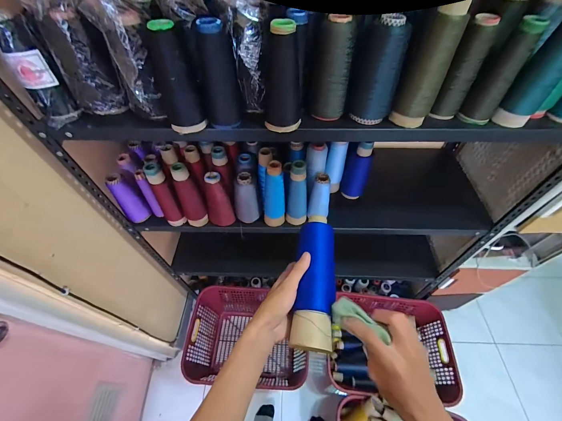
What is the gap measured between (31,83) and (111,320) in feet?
2.345

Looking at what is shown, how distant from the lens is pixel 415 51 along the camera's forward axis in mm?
414

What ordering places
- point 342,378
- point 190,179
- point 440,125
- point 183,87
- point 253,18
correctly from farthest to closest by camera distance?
point 342,378 > point 190,179 > point 440,125 > point 183,87 > point 253,18

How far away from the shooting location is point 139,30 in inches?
15.88

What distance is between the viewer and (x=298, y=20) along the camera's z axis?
1.359 ft

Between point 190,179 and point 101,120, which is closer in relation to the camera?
point 101,120

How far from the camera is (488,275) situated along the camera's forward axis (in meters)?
1.073

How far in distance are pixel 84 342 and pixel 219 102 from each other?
3.043ft

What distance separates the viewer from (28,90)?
1.540 ft

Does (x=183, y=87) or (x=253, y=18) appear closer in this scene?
(x=253, y=18)

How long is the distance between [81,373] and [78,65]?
3.113ft

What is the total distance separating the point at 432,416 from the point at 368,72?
530mm

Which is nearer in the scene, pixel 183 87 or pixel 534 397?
pixel 183 87

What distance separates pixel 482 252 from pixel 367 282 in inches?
21.77

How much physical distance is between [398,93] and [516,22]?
193 millimetres

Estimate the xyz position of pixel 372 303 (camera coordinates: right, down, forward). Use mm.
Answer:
(476, 489, 1319)

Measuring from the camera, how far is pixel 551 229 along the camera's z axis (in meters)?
0.900

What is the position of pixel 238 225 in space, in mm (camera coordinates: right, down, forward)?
(-136, 47, 813)

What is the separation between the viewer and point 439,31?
389mm

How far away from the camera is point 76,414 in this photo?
0.823 meters

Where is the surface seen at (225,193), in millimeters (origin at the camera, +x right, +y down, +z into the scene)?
(-164, -49, 742)

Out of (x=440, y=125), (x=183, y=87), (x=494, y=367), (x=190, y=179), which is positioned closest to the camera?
(x=183, y=87)

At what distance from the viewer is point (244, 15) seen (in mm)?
402
